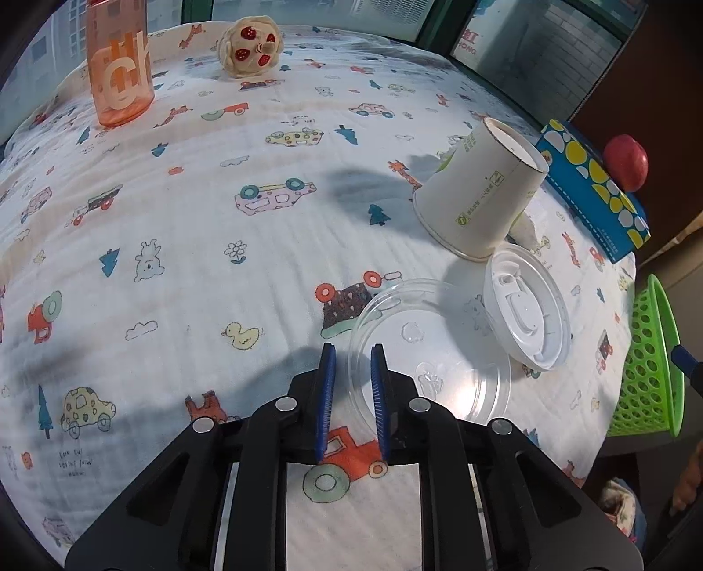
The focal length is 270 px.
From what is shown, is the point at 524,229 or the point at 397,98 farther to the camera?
the point at 397,98

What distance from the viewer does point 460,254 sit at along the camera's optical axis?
0.181 metres

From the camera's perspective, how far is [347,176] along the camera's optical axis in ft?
0.627

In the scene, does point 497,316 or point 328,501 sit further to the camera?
point 497,316

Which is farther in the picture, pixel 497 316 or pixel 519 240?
pixel 519 240

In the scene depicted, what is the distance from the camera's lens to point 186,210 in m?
0.144

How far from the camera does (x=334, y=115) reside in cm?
23.2

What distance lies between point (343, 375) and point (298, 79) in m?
0.333

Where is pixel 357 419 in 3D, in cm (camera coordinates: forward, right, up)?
(11.8, 0.2, -6.4)

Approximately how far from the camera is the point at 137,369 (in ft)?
0.321

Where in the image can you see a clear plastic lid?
(433, 347)

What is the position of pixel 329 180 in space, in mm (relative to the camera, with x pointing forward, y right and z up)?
(184, -17, 74)

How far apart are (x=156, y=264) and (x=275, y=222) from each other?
0.077m

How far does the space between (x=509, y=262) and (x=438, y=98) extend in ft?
1.045

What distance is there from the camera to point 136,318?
0.356 ft

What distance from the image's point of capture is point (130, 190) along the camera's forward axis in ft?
0.456

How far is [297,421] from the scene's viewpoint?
0.242 feet

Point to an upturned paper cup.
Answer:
[479, 193]

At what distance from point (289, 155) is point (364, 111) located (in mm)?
123

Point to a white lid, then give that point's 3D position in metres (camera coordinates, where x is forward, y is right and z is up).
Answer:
(527, 308), at (0.177, 0.133, -0.019)
